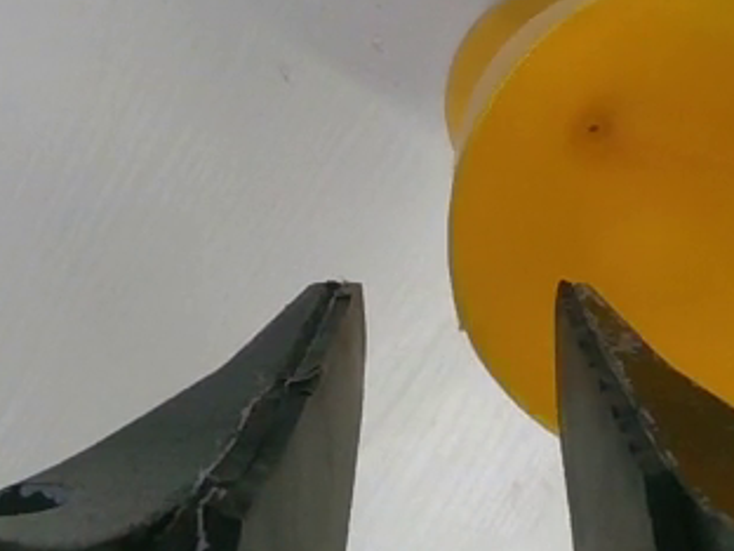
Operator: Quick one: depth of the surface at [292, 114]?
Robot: 33.0 centimeters
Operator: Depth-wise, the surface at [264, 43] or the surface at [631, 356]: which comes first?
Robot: the surface at [631, 356]
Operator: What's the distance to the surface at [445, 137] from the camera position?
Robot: 32.9 centimeters
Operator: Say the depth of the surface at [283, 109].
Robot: 32.9 centimeters
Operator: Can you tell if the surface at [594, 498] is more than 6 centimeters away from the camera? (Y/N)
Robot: Y
